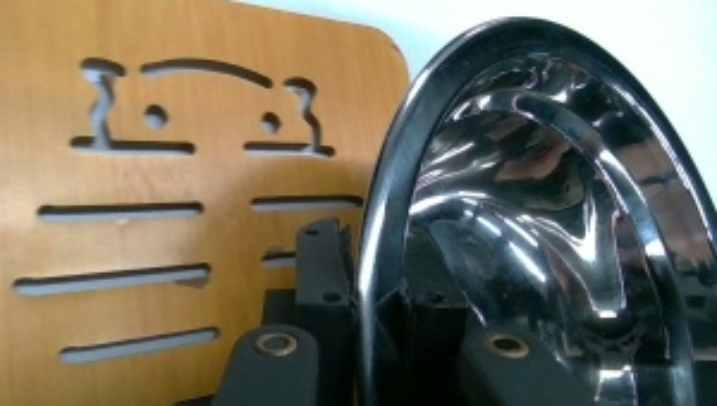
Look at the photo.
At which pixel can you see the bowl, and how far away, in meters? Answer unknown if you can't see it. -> (572, 271), 0.172 meters
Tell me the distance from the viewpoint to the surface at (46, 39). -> About 0.114 meters.
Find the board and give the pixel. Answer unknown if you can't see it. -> (46, 187)
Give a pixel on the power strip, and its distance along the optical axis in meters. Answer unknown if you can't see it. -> unknown
